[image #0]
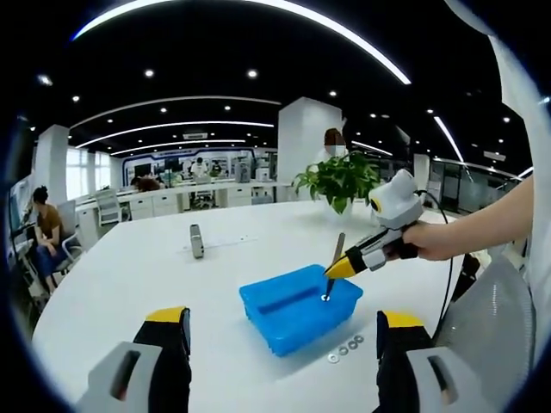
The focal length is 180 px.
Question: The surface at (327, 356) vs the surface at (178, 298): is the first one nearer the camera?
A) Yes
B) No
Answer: A

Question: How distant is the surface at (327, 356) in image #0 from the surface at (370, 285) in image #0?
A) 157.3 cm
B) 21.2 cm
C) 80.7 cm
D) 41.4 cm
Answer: B

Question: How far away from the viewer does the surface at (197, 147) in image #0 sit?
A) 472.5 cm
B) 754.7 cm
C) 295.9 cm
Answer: A

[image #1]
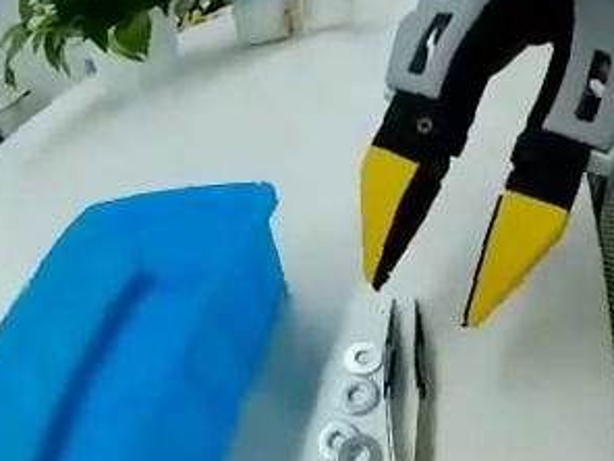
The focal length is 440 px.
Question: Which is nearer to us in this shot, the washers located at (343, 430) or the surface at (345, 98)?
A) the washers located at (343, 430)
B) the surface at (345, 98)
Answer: A

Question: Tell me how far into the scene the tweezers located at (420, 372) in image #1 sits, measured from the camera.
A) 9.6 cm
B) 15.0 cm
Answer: B

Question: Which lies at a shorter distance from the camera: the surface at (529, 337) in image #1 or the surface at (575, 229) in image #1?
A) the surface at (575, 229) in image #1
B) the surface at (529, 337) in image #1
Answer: B

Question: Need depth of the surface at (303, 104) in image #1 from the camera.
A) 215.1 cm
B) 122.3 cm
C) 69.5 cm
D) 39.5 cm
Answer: D

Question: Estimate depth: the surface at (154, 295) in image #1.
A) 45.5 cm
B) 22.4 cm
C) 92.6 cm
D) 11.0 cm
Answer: B

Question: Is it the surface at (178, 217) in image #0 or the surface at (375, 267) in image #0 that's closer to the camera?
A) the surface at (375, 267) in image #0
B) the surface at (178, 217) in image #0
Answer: A

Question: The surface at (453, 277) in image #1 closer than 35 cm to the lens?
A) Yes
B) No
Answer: A

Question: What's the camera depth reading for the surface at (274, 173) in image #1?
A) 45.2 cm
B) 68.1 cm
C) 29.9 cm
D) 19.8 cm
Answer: C

